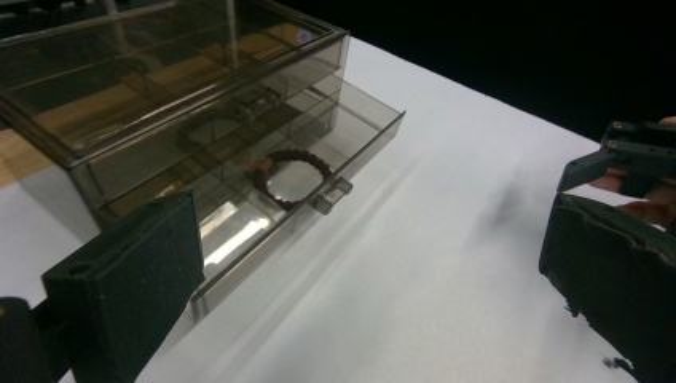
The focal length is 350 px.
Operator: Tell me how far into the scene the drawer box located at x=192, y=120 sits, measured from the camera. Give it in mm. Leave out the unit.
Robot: 199
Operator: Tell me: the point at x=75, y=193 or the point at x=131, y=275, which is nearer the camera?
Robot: point at x=131, y=275
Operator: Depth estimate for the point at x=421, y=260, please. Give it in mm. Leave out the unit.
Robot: 276
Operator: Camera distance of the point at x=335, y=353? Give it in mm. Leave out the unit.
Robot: 218
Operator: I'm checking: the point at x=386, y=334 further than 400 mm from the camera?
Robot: No
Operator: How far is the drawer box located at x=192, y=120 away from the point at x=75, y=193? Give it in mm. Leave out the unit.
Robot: 69
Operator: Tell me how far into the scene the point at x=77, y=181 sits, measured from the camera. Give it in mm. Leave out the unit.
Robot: 158
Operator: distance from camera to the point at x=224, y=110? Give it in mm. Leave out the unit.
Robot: 217
